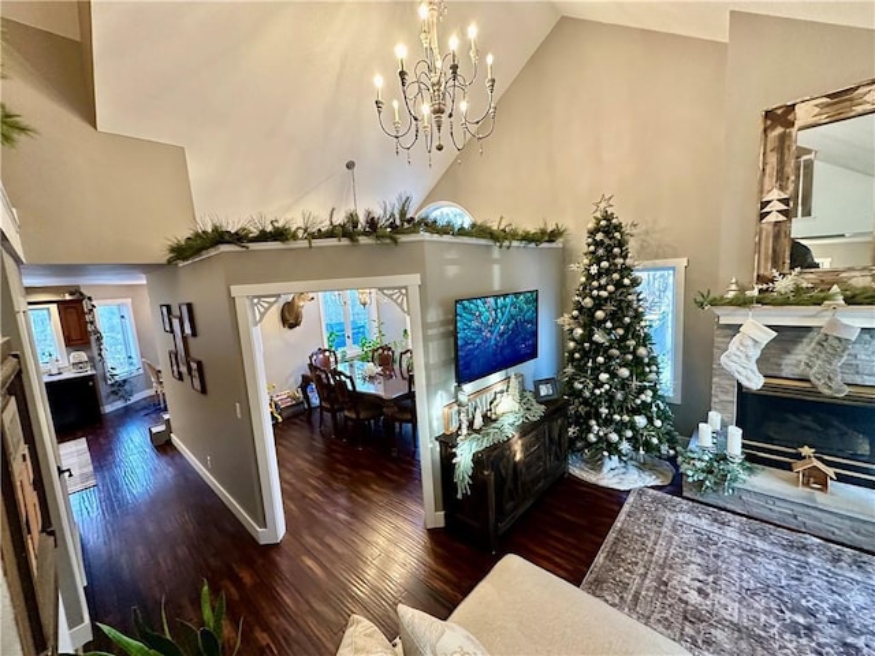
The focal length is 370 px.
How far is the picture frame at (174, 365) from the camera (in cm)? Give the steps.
Edges: (171, 349), (179, 380)
Real size ≈ 39.4 cm
Size in pixels = √((179 - 171)² + (380 - 349)²) = 32 px
Depth = focal length × real size / size in pixels = 370 × 39.4 / 32 = 455.6 cm
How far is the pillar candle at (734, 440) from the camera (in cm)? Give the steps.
Edges: (734, 425), (733, 456)
Real size ≈ 27.9 cm
Size in pixels = √((734 - 733)² + (456 - 425)²) = 31 px
Depth = focal length × real size / size in pixels = 370 × 27.9 / 31 = 333.0 cm
